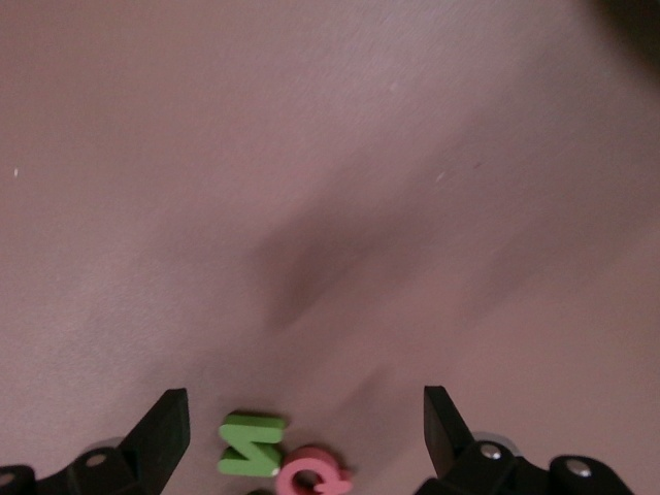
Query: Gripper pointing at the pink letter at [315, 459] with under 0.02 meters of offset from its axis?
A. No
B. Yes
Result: A
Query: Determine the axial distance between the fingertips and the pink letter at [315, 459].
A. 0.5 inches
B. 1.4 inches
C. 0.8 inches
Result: B
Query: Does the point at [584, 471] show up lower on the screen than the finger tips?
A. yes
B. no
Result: A
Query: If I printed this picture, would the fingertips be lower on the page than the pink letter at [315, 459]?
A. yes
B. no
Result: B
